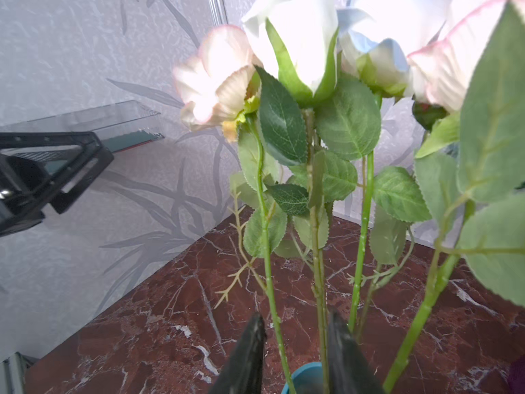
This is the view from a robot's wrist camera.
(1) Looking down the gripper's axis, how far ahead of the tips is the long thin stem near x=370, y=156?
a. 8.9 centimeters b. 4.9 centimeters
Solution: a. 8.9 centimeters
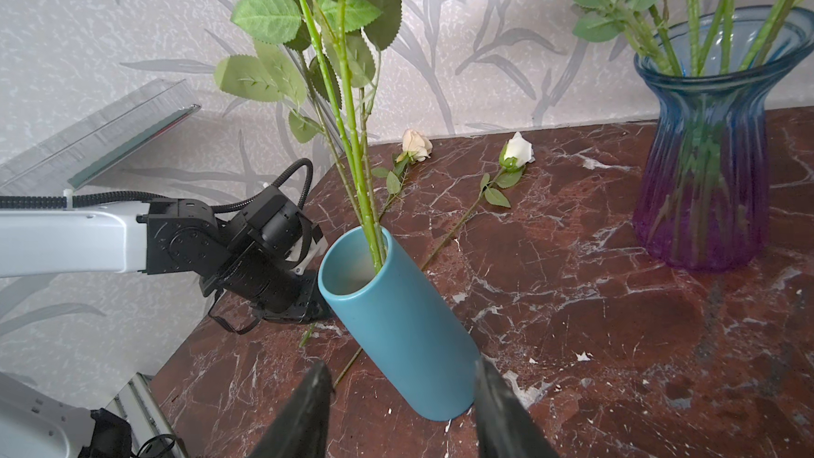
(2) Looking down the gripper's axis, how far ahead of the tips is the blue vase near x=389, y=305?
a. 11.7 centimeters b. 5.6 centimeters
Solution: a. 11.7 centimeters
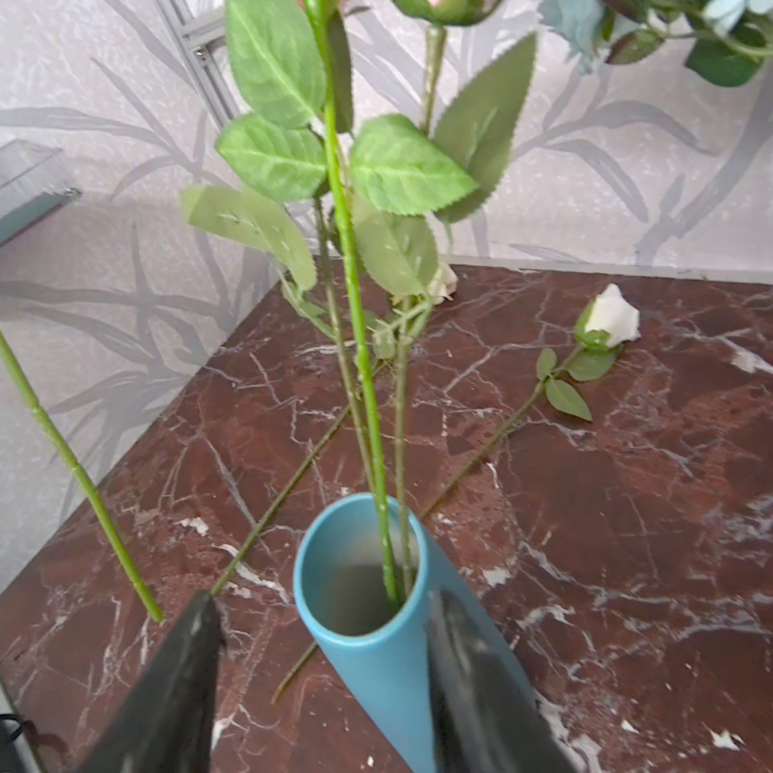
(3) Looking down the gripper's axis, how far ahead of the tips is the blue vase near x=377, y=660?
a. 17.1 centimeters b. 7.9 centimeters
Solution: b. 7.9 centimeters
